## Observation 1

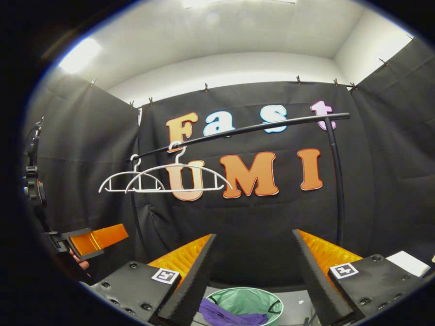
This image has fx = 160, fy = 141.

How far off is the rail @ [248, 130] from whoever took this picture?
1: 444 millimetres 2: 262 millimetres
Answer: 1
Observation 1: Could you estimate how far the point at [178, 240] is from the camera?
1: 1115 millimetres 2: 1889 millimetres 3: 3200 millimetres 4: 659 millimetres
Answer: 1
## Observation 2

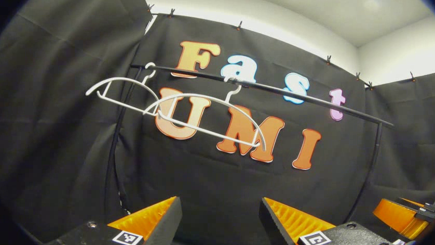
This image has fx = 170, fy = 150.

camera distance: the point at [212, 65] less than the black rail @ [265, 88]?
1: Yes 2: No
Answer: 2
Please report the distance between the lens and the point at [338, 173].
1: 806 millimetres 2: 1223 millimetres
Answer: 1
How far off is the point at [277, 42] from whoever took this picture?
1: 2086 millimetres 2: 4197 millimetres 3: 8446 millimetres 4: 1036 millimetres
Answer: 4
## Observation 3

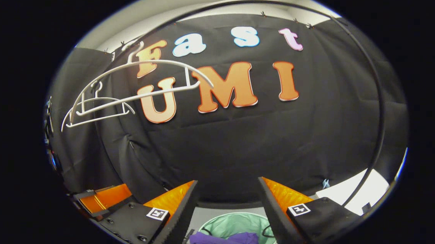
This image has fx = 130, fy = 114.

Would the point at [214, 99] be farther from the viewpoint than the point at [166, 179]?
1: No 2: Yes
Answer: 1
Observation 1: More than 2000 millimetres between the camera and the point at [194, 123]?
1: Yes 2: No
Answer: 2
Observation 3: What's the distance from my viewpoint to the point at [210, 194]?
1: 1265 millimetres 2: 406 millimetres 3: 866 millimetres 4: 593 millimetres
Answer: 3
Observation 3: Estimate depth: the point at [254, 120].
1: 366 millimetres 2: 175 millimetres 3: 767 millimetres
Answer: 3
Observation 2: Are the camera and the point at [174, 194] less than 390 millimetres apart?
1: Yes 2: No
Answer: 2
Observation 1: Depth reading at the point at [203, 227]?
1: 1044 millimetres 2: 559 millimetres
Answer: 1
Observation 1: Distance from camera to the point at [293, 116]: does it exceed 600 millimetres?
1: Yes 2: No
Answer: 1
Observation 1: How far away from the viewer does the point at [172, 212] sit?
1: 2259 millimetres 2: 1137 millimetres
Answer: 2
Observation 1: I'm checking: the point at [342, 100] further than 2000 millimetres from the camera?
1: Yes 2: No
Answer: 2
